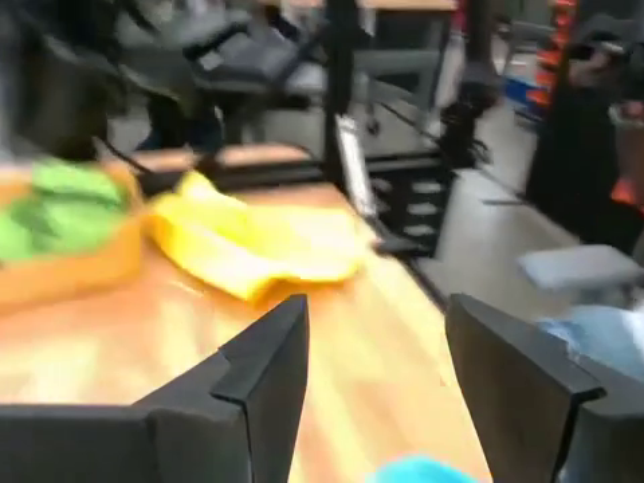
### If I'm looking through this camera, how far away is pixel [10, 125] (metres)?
It's roughly 0.321 metres from the lens.

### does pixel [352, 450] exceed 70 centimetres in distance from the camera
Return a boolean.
False

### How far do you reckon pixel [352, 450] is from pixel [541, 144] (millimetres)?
Best guess: 2387 millimetres.

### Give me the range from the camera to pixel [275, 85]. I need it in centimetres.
59.5 centimetres.

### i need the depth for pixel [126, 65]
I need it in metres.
The camera is 0.325 metres from pixel [126, 65].

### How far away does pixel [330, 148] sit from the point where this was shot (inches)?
26.6 inches.

